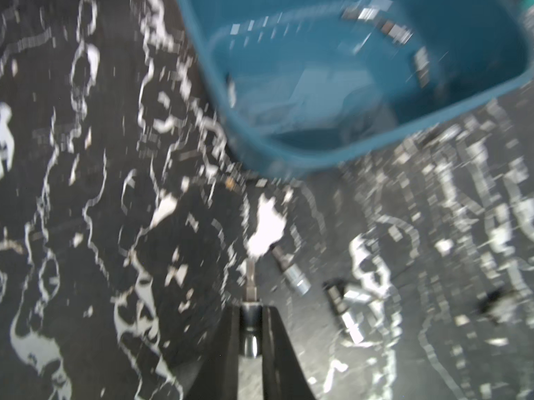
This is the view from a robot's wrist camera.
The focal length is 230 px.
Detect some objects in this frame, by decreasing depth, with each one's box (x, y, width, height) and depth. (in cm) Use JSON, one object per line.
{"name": "small metal connector", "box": [376, 18, 37, 27], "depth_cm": 23.9}
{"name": "small metal connector", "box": [341, 6, 38, 15], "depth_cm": 23.6}
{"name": "small metal connector", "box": [413, 46, 16, 42], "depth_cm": 23.2}
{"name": "small metal connector", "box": [271, 245, 39, 50], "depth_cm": 16.5}
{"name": "small metal connector", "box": [343, 284, 32, 20], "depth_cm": 16.4}
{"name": "small metal connector", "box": [326, 286, 38, 58], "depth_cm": 16.0}

